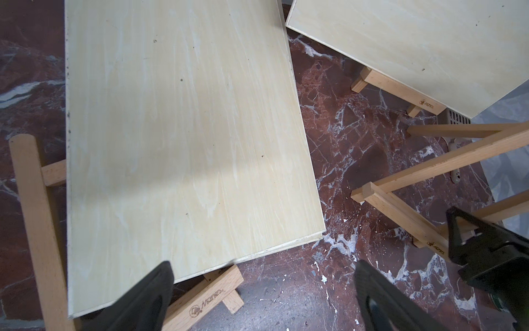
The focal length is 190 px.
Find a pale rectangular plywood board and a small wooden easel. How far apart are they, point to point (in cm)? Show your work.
Pale rectangular plywood board: pixel (191, 187), depth ≈ 22.2 cm
Small wooden easel: pixel (421, 101), depth ≈ 36.8 cm
Difference across the image ≈ 42.6 cm
Depth difference = 36.8 - 22.2 = 14.6 cm
Distance = √(difference across the image² + depth difference²) = √(42.6² + 14.6²) = 45.0 cm
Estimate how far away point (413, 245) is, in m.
0.354
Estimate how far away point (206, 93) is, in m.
0.254
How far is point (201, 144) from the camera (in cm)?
23.7
